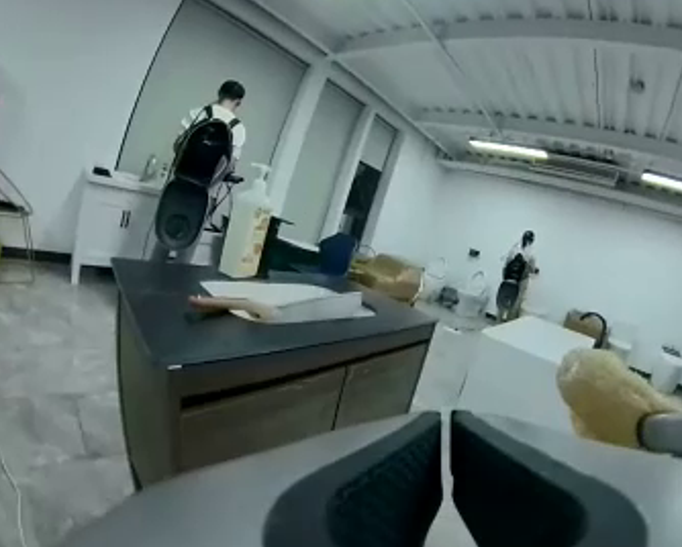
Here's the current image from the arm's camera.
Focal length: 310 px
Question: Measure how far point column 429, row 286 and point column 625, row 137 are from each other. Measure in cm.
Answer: Roughly 342.5 centimeters in a straight line.

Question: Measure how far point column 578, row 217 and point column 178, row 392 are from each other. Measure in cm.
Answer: Roughly 485.2 centimeters in a straight line.

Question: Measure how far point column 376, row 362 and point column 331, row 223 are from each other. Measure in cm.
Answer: Roughly 361.9 centimeters in a straight line.

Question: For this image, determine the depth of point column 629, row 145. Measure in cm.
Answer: Approximately 218.9 centimeters.

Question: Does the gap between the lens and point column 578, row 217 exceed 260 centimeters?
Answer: Yep.

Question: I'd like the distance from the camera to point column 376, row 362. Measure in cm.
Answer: I'd estimate 78.2 centimeters.

